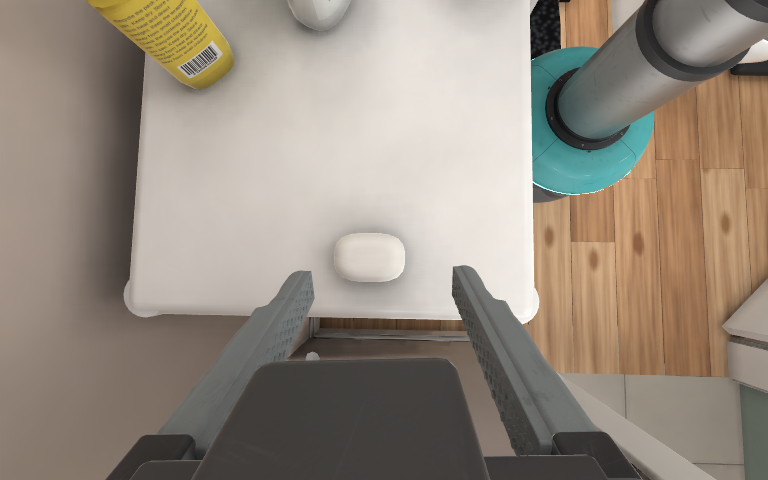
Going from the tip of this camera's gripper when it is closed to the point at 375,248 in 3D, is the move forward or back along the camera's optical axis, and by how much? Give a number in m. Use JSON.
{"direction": "forward", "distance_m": 0.052}

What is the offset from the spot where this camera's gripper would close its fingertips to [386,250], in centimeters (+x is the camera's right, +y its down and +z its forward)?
(0.3, -1.5, 5.2)

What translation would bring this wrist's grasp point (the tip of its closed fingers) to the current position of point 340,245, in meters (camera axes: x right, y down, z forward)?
(-0.030, -0.019, 0.055)

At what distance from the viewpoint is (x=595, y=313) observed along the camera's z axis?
1070 mm

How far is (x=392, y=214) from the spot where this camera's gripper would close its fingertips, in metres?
0.106

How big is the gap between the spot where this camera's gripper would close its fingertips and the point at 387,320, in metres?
0.953

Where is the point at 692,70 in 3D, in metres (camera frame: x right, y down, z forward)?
(0.442, -0.243, 0.451)

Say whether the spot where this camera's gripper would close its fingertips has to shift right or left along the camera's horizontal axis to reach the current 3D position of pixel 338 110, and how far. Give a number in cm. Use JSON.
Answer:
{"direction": "left", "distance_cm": 3.8}

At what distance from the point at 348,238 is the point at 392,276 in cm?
4.1

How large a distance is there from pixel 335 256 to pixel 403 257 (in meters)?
0.049

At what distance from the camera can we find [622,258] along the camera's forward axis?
1.081 meters

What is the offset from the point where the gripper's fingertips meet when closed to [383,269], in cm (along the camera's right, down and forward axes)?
(0.1, -0.2, 5.1)

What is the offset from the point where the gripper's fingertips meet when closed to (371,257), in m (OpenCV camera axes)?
(-0.008, -0.010, 0.052)

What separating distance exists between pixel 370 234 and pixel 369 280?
33mm

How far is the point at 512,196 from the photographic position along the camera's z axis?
0.262 metres

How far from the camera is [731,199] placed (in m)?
1.086

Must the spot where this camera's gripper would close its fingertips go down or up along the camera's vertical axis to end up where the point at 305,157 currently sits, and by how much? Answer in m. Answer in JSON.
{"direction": "up", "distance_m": 0.093}

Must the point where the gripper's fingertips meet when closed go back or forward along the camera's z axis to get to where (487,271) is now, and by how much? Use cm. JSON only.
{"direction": "forward", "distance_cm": 9.1}

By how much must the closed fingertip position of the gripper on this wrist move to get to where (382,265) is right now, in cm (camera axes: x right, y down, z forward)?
(0.0, -0.5, 5.1)

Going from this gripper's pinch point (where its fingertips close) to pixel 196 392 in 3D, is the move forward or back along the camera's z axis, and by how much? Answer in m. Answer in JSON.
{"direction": "back", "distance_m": 0.081}
